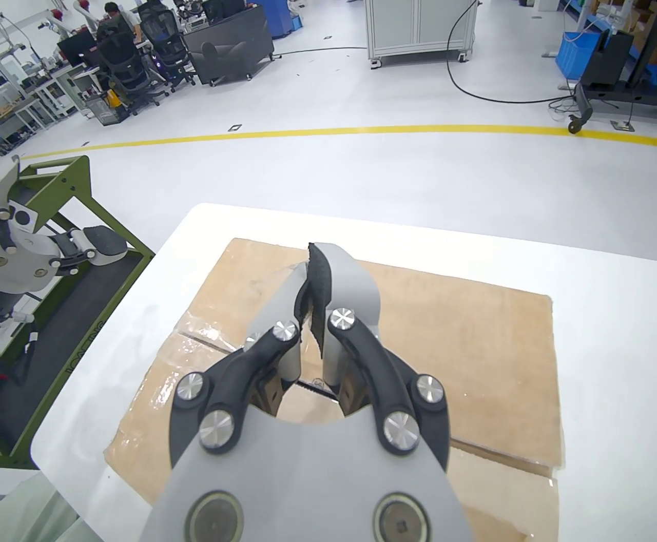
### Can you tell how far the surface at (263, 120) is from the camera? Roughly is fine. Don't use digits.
two hundred thirty centimetres

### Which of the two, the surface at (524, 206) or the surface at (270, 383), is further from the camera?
the surface at (524, 206)

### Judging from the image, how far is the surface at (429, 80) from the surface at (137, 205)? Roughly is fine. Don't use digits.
two hundred seventy-two centimetres

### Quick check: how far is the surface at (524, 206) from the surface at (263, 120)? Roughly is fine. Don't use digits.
two hundred twenty-one centimetres

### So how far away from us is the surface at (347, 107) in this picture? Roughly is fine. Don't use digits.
two hundred eleven centimetres

